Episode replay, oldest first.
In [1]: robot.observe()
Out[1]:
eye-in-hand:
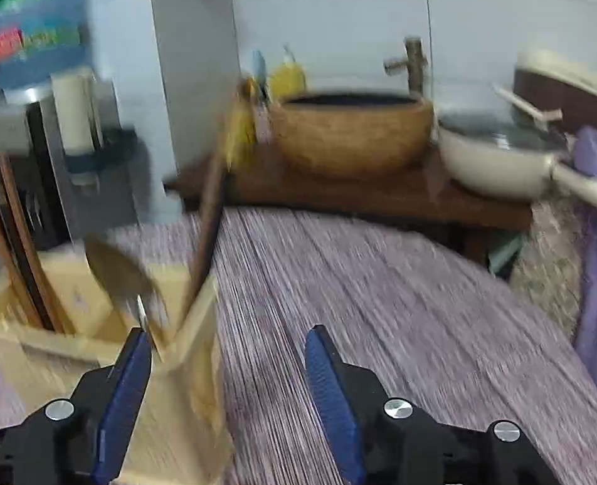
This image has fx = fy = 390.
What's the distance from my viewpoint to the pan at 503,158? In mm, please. Roughly 590 mm.
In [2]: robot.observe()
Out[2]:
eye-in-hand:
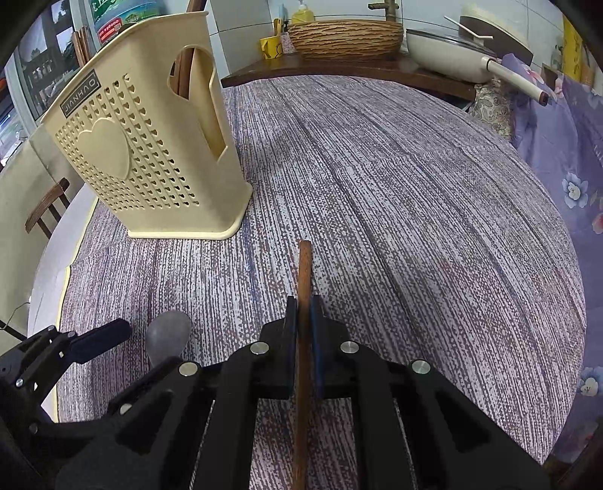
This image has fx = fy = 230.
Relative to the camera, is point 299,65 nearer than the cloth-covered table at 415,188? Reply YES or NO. NO.
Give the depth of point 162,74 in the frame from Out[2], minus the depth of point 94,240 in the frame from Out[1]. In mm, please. -118 mm.
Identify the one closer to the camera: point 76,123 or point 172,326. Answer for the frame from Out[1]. Point 172,326.
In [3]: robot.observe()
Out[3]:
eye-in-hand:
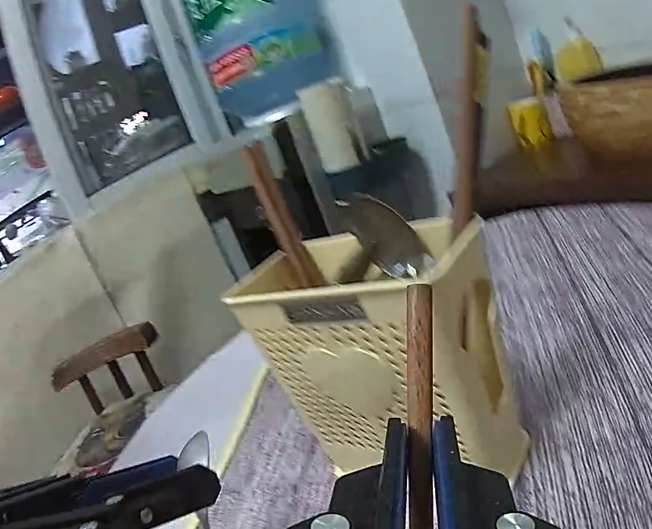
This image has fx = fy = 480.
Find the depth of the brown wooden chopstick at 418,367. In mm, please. Roughly 117 mm.
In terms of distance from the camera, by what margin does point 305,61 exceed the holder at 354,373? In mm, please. Roughly 703 mm.
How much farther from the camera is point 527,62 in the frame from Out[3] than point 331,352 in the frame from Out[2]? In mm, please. 1000 mm.
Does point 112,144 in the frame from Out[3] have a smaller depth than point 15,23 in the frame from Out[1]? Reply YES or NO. NO.
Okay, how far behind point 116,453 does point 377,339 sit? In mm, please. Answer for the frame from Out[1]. Roughly 299 mm.
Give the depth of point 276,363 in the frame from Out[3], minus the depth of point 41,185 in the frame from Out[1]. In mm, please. -395 mm.
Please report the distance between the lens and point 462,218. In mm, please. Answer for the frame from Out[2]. Roughly 151 mm.
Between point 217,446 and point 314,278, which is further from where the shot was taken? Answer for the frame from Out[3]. Point 217,446.
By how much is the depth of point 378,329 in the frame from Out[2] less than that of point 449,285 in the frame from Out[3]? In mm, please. 85 mm.
